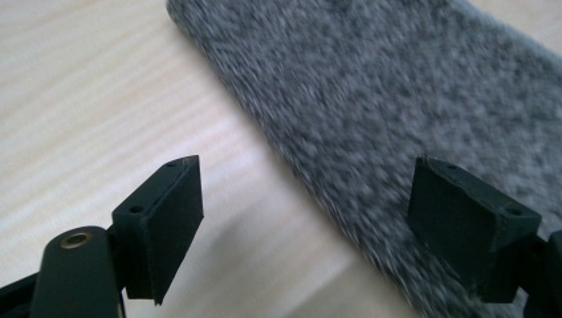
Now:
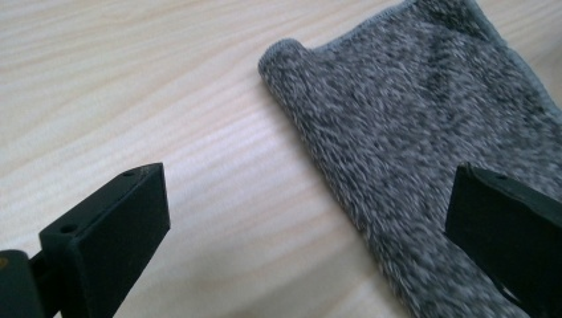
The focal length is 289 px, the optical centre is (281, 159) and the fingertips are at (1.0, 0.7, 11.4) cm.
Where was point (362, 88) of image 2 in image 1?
[263, 9]
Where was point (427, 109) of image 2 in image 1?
[331, 20]
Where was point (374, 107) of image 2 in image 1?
[274, 23]
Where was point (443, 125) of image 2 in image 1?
[346, 31]
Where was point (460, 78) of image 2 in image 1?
out of view
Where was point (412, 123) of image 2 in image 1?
[315, 34]
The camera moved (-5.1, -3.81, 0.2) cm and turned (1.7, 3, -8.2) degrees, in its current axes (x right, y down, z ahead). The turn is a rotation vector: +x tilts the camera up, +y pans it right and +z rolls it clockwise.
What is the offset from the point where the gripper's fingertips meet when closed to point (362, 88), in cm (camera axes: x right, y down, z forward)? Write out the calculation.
In image 1: (263, 9)
Lens distortion: small
With the camera's turn undone = (263, 9) rotated by (-1.7, -3, 8.2) degrees = (269, 17)
Parallax in x = 269 - 362 = -93 px
Pixels from centre = 269 - 281 = -12 px
Depth = (focal length × move right - pixels from centre × move ahead) / parallax = (289 × (-5.1) - (-12) × 0.2) / (-93) = (-1473.9 - (-2.4)) / (-93) = -1471.5 / (-93) = 15.8 cm
Right of the camera = (x - centre x) × depth / focal length = (362 - 281) × 15.8 / 289 = 4.4 cm
Down from the camera = (y - centre y) × depth / focal length = (88 - 159) × 15.8 / 289 = -3.9 cm
Offset = (right, down, depth) - fingertips = (4.4, -3.9, 15.8) - (1.0, 0.7, 11.4) = (3.4, -4.6, 4.4) cm
Between the fingers? no
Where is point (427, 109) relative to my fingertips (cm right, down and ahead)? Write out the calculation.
In image 1: (331, 20)
Lens distortion: small
With the camera's turn undone = (331, 20) rotated by (-1.7, -3, 8.2) degrees = (333, 39)
Parallax in x = 333 - 427 = -94 px
Pixels from centre = 333 - 281 = 52 px
Depth = (focal length × move right - pixels from centre × move ahead) / parallax = (289 × (-5.1) - 52 × 0.2) / (-94) = (-1473.9 - 10.4) / (-94) = -1484.3 / (-94) = 15.8 cm
Right of the camera = (x - centre x) × depth / focal length = (427 - 281) × 15.8 / 289 = 8.0 cm
Down from the camera = (y - centre y) × depth / focal length = (109 - 159) × 15.8 / 289 = -2.7 cm
Offset = (right, down, depth) - fingertips = (8.0, -2.7, 15.8) - (1.0, 0.7, 11.4) = (7.0, -3.4, 4.4) cm
Between the fingers? no
